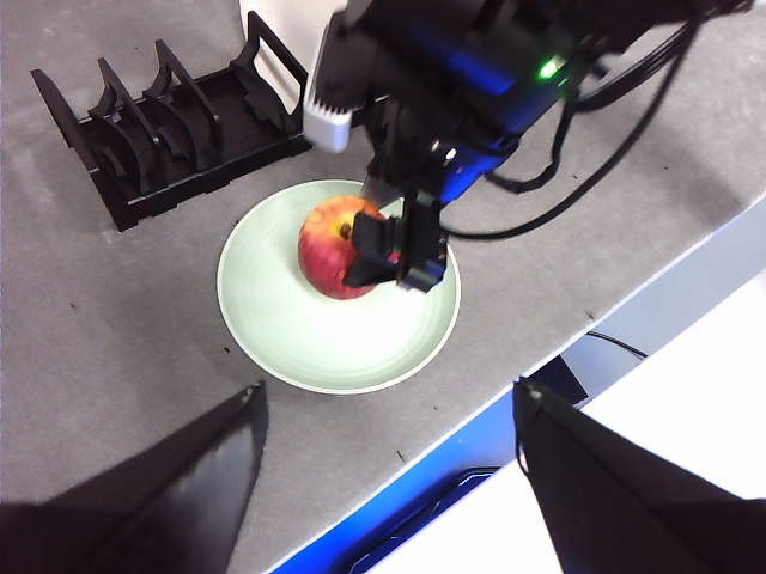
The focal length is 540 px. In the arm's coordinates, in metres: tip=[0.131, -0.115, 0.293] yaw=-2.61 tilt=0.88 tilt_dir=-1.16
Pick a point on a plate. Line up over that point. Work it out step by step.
Plate: at (310, 347)
Going straight down, the gripper lands at: (334, 530)
Error right in the picture ≈ -0.027 m
Error up in the picture ≈ 0.132 m
Picture right, in the arm's axes = (cos(yaw), sin(yaw)) = (cos(-2.61), sin(-2.61)) = (-0.862, -0.507)
Picture up, in the arm's axes = (-sin(yaw), cos(yaw)) = (0.507, -0.862)
Move = error right × picture right + error up × picture up = -0.027 × (-0.862, -0.507) + 0.132 × (0.507, -0.862) = (0.090, -0.100) m
Goal = tip + move = (0.131, -0.115) + (0.090, -0.100) = (0.221, -0.215) m
Distance to move = √(0.090² + (-0.100)²) = 0.135 m
Already lined up (within 0.02 m)? 0.135 ≥ 0.02, so no
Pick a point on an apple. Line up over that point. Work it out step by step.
Apple: at (336, 244)
Going straight down, the gripper lands at: (334, 530)
Error right in the picture ≈ -0.011 m
Error up in the picture ≈ 0.188 m
Picture right, in the arm's axes = (cos(yaw), sin(yaw)) = (cos(-2.61), sin(-2.61)) = (-0.862, -0.507)
Picture up, in the arm's axes = (-sin(yaw), cos(yaw)) = (0.507, -0.862)
Move = error right × picture right + error up × picture up = -0.011 × (-0.862, -0.507) + 0.188 × (0.507, -0.862) = (0.105, -0.156) m
Goal = tip + move = (0.131, -0.115) + (0.105, -0.156) = (0.236, -0.271) m
Distance to move = √(0.105² + (-0.156)²) = 0.188 m
Already lined up (within 0.02 m)? 0.188 ≥ 0.02, so no
